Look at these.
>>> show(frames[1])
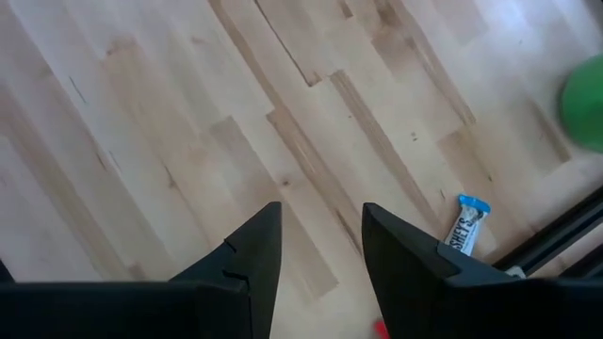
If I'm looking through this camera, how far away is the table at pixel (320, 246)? 33.0 centimetres
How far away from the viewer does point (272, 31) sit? 33.5 centimetres
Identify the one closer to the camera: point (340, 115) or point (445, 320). point (445, 320)
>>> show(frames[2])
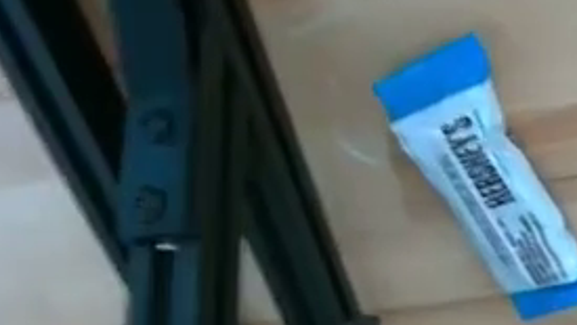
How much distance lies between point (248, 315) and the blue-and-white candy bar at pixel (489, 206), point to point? 11.1 centimetres
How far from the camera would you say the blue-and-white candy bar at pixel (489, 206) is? 19.4 centimetres
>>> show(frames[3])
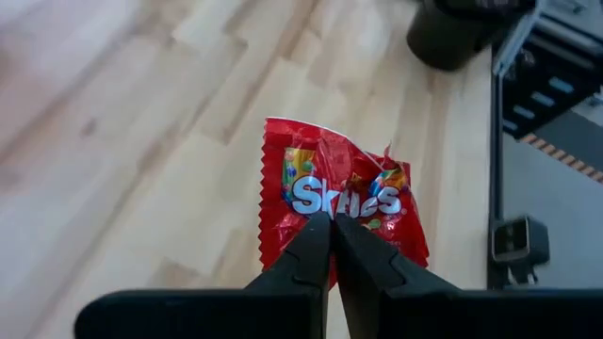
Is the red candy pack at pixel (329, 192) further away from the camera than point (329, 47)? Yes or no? no
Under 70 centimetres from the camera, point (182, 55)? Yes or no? yes
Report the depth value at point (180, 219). 28.3 centimetres
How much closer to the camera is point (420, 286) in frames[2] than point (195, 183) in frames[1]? 8.7 centimetres
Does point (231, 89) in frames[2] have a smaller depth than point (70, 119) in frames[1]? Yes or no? yes
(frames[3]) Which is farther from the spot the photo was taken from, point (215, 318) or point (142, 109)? point (142, 109)
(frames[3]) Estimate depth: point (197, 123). 33.3 centimetres
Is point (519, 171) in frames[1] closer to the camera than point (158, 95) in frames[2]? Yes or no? no
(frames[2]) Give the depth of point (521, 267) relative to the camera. 20.2 centimetres
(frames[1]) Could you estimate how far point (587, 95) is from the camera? 31.0 centimetres
